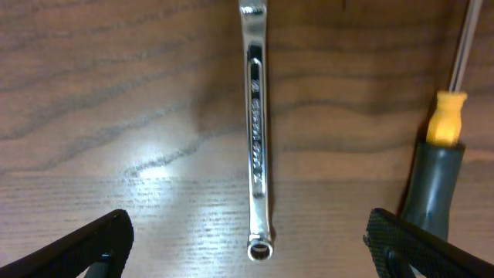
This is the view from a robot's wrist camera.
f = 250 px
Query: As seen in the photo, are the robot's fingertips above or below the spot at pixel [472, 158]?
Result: below
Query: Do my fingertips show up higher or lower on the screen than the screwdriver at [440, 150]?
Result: lower
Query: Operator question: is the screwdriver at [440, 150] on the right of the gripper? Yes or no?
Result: yes
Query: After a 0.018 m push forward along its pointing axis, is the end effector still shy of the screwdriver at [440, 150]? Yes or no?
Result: yes
